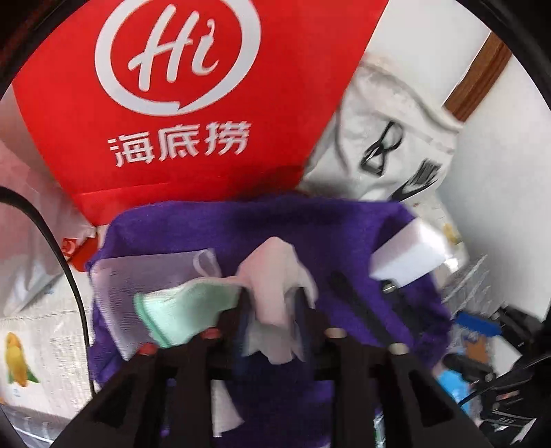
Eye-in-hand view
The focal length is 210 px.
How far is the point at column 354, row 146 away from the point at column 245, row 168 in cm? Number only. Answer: 11.4
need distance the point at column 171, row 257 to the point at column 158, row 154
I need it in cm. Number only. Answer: 8.1
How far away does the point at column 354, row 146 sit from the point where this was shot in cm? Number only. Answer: 18.6
